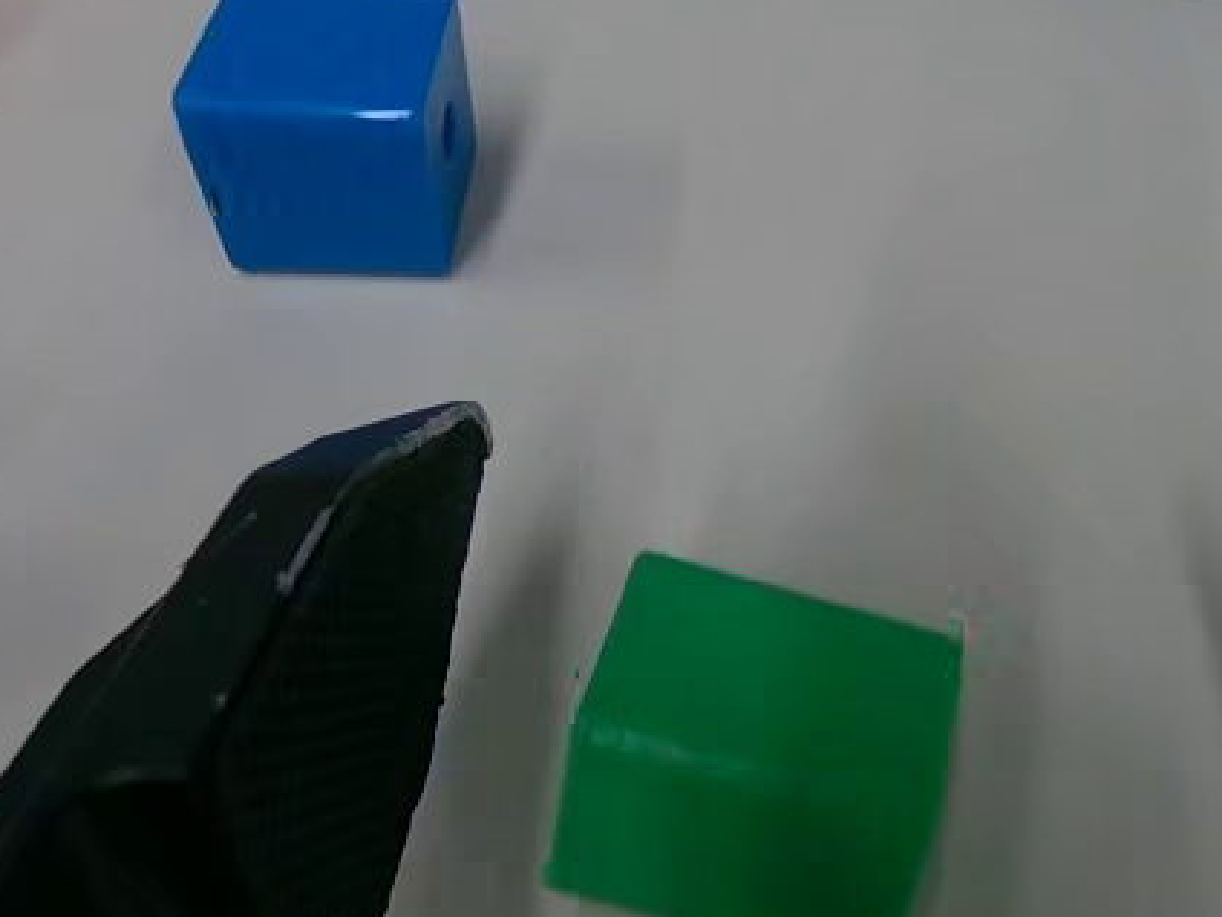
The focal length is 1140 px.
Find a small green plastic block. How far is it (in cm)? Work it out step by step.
Position in the image: (759, 731)
Edge pixels: (578, 714), (936, 815)
Apparent size = √((936 − 578)² + (815 − 714)²) = 372 px
Actual size ≈ 2.9 cm
Depth = focal length × actual size / apparent size = 1140 × 2.9 / 372 = 8.9 cm
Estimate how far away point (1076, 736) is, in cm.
11.6
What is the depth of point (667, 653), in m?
0.094
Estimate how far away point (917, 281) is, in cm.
16.1
